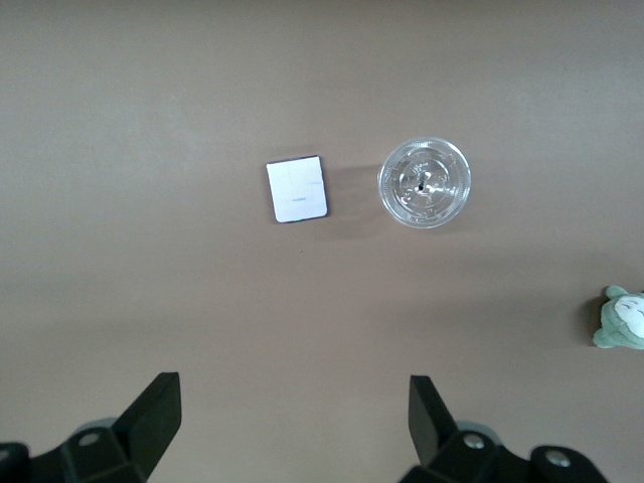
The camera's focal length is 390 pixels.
[request] Checking: how far is the spot at (x=5, y=152) from my camera right now in cm? Tell me briefly.
[reply] 56.3 cm, roughly.
[request] what depth is the spot at (x=379, y=100) at
Answer in cm. Tell me briefly.
[reply] Close to 54.3 cm.
[request] How far would I have to move to get from the spot at (x=5, y=152) to the spot at (x=571, y=427) in a straight line in cm? Tell me briefly.
[reply] roughly 96.1 cm
[request] Looking at this photo, what's the depth of the spot at (x=571, y=427) in cm? Tell me briefly.
[reply] That's 61.6 cm.
[request] the depth at the spot at (x=73, y=199) in cm? Tell me briefly.
[reply] 57.2 cm.
